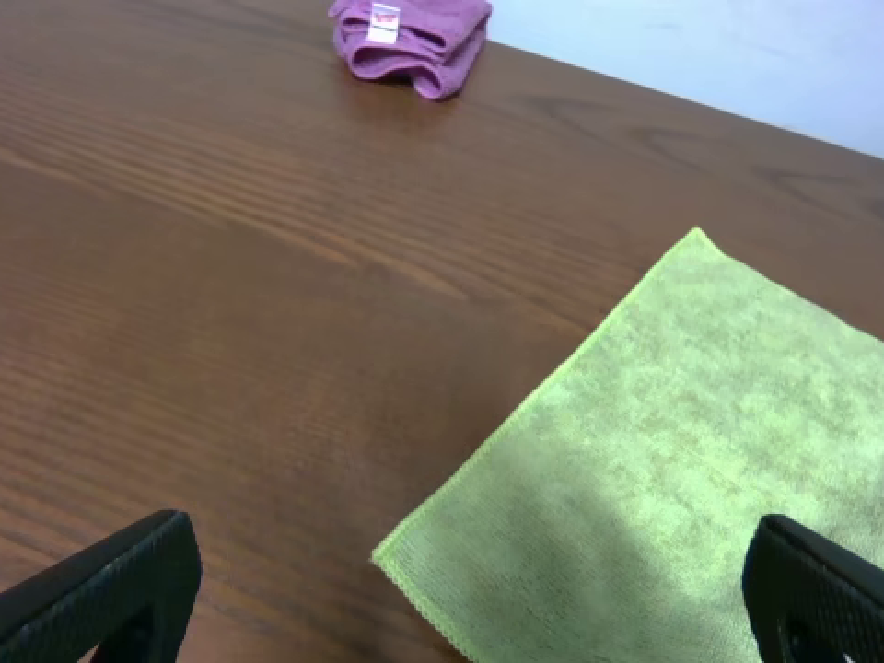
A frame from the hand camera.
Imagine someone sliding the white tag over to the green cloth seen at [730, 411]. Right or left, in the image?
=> right
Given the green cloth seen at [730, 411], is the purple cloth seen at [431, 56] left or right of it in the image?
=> left
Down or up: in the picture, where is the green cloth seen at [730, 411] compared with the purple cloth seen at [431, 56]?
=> down
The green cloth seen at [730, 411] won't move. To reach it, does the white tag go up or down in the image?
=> down
